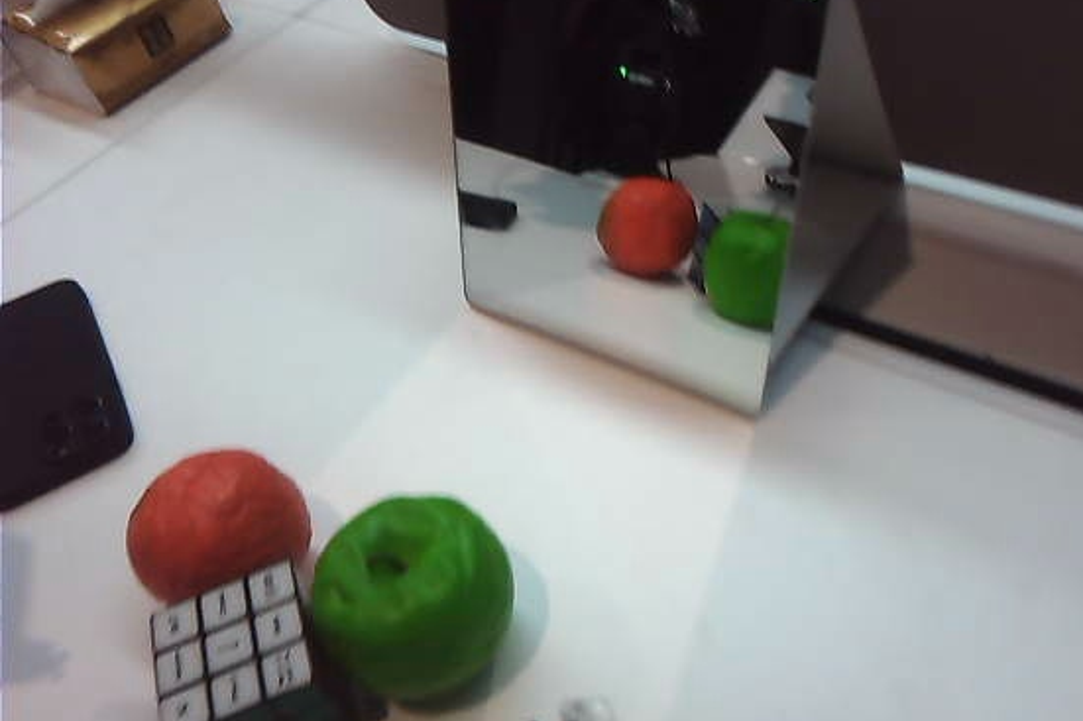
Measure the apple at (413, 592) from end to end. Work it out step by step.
Real size ≈ 8.4 cm
Endpoints: (350, 520), (484, 673)
Size in pixels = √((484 - 350)² + (673 - 520)²) = 203 px
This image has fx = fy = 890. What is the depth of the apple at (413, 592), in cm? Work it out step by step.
Depth = focal length · real size / size in pixels = 890 · 8.4 / 203 = 36.8 cm
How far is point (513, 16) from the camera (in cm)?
43.0
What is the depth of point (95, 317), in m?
0.55
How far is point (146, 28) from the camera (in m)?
0.71
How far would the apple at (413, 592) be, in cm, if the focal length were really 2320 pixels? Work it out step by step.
Depth = focal length · real size / size in pixels = 2320 · 8.4 / 203 = 96.0 cm
